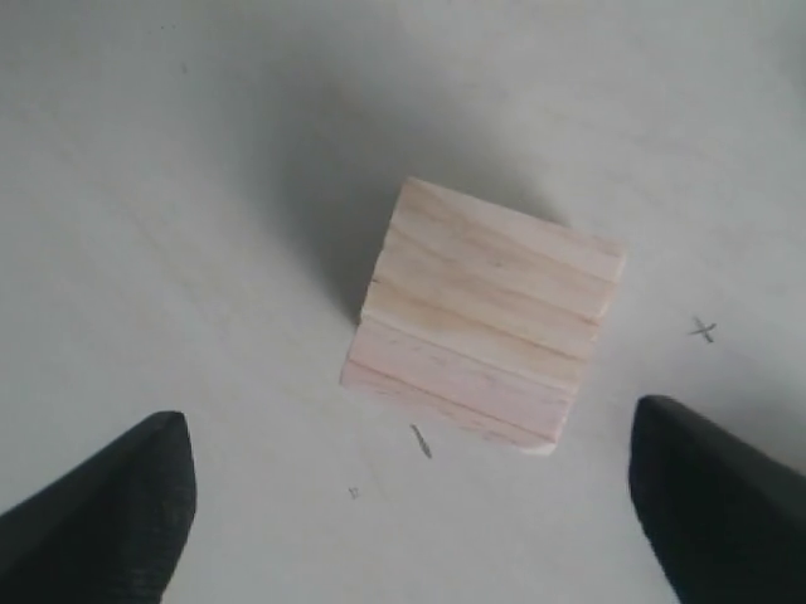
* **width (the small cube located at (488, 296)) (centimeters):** 6.1
